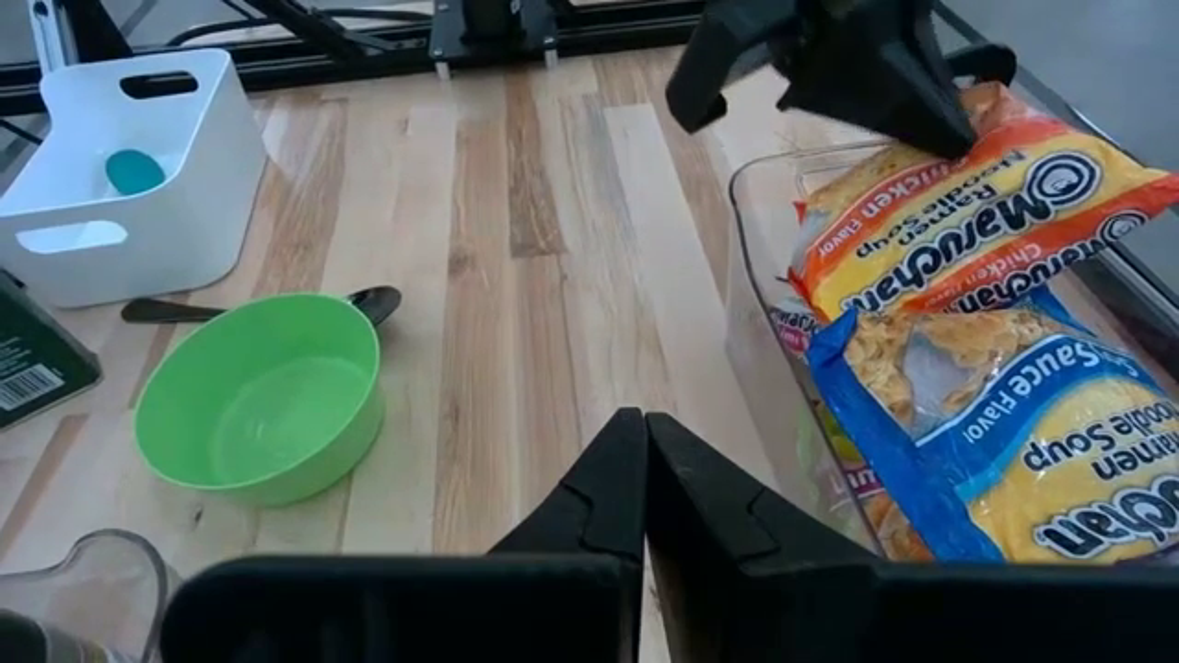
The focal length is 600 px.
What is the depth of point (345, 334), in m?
0.34
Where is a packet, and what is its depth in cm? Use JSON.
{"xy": [1008, 420], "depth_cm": 19.1}
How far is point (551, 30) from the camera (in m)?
0.58
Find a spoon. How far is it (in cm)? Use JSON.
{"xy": [378, 301], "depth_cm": 35.6}
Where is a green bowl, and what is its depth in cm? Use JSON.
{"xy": [260, 413], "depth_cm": 33.7}
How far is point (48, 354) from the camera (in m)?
0.34
